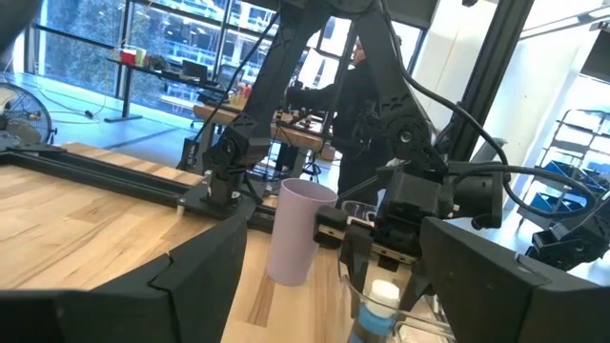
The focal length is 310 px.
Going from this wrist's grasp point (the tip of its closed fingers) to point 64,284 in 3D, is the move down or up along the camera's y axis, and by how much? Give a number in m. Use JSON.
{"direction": "down", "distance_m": 0.095}

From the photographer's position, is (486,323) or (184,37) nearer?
(486,323)

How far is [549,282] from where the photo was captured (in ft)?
0.202

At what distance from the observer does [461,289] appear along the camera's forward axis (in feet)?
0.274

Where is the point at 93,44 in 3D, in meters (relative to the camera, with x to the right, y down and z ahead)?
(-2.927, -1.789, 4.194)

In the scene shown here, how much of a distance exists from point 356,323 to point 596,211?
20.46 inches

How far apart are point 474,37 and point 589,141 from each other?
200.7cm

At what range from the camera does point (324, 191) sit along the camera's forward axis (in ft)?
1.388

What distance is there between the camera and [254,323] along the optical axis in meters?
0.335

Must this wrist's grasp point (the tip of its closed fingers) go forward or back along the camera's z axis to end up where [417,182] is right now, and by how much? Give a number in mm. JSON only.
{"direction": "forward", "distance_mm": 189}

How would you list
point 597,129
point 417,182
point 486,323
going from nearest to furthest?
point 486,323 → point 417,182 → point 597,129

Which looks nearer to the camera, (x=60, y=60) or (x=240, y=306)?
(x=240, y=306)

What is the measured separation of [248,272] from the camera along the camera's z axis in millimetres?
420

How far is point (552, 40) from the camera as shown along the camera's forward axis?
348.6 centimetres

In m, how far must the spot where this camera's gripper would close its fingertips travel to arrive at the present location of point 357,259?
0.212

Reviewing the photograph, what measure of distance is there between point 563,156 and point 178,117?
5.233 meters

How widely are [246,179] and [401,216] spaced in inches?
13.12

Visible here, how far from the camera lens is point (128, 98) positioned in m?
4.281

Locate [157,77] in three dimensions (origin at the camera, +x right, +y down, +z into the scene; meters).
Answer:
(-2.064, -1.340, 4.245)

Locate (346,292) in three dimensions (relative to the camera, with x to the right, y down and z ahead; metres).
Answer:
(0.056, 0.167, 0.433)

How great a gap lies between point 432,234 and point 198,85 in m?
4.168

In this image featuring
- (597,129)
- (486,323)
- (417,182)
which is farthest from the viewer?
(597,129)

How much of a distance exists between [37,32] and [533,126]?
658.4cm

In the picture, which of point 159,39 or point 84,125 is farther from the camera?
point 159,39

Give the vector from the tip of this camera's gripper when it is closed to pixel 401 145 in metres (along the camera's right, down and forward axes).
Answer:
(0.102, -0.054, 0.256)

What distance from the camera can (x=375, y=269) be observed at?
1.072ft

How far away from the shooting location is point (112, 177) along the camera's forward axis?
551 mm
